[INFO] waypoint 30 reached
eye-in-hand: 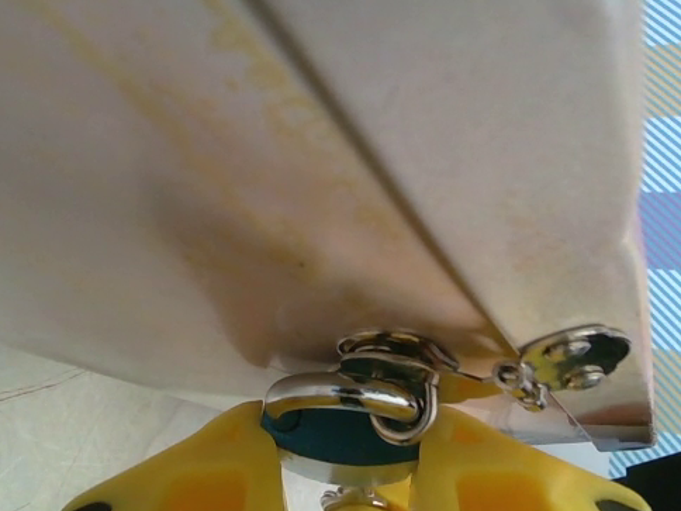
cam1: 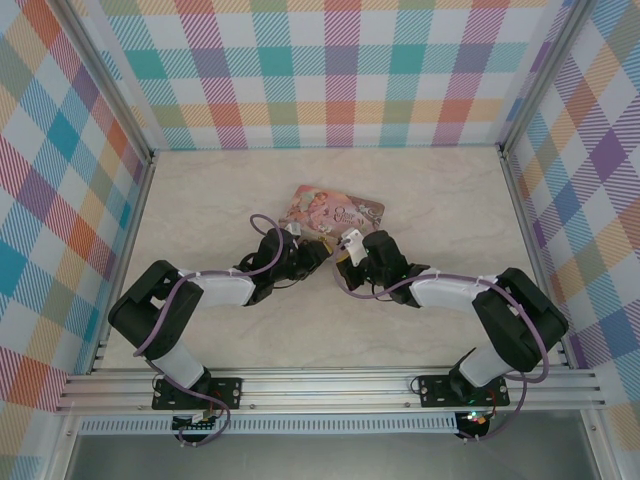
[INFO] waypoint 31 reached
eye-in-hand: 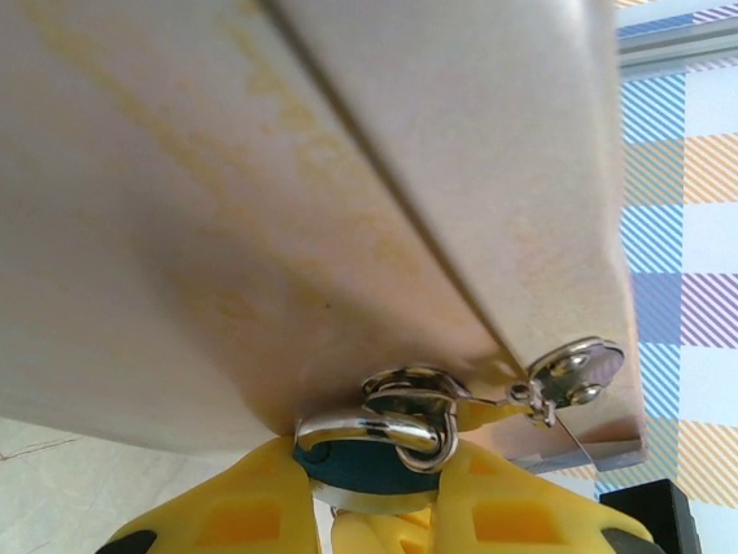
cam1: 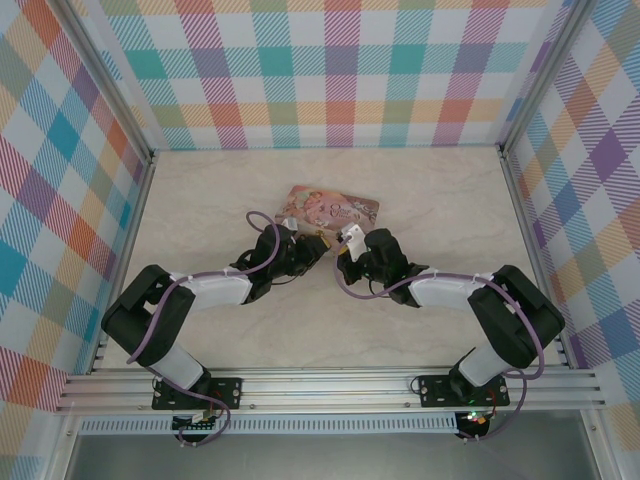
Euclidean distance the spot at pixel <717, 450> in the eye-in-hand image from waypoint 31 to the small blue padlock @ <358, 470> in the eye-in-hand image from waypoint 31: 65.5 cm.
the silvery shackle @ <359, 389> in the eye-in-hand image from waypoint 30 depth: 7.6 cm.
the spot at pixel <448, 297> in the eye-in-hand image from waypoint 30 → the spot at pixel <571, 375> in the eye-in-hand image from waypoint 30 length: 2.8 cm.
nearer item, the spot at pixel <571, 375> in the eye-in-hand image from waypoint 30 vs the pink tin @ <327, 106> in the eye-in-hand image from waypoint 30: The pink tin @ <327, 106> in the eye-in-hand image from waypoint 30.
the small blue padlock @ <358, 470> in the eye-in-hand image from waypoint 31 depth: 7.7 cm.
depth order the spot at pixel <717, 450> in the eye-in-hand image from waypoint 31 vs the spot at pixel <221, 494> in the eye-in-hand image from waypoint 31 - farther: The spot at pixel <717, 450> in the eye-in-hand image from waypoint 31.
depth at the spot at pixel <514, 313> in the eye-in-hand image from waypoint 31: 6.2 cm.
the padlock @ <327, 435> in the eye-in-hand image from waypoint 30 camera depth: 8.1 cm.
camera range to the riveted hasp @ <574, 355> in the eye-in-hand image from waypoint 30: 8.2 cm.
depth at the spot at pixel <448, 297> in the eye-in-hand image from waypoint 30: 7.3 cm.
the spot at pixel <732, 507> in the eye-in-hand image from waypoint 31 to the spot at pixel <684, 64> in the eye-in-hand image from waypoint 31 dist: 54.1 cm.
